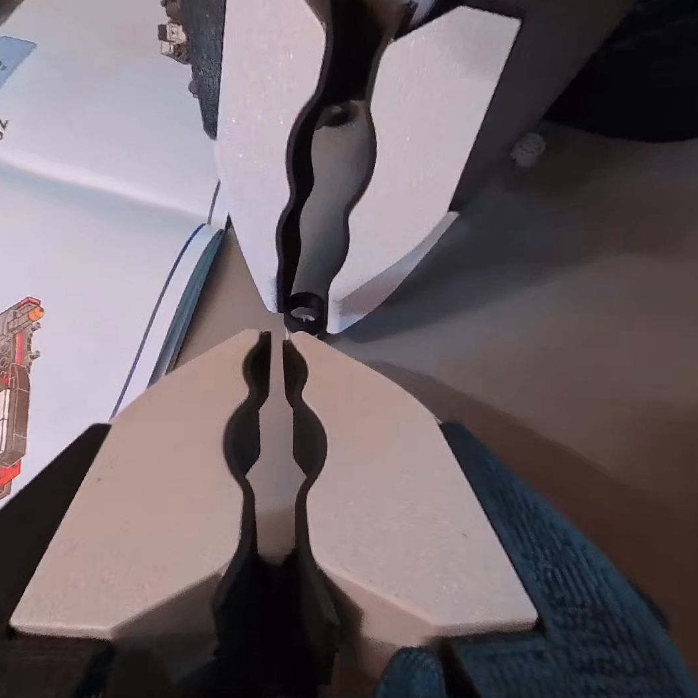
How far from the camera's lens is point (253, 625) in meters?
0.14

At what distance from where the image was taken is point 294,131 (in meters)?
0.14

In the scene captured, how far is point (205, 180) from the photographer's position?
0.20 m

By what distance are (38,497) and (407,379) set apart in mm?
129

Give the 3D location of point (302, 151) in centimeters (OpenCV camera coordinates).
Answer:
(-1.5, -5.3, 14.9)

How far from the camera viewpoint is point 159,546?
69 mm

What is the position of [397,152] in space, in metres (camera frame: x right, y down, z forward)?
(0.010, -0.047, 0.135)

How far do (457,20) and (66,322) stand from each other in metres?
0.14

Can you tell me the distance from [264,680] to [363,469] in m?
0.09

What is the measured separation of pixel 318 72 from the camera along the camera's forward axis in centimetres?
13.1

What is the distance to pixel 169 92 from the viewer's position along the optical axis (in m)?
0.22

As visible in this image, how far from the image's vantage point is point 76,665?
0.05 m

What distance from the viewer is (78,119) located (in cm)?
20.9

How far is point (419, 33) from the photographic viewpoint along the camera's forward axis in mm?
122

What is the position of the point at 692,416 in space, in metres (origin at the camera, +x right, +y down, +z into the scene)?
(0.110, 0.023, 0.193)
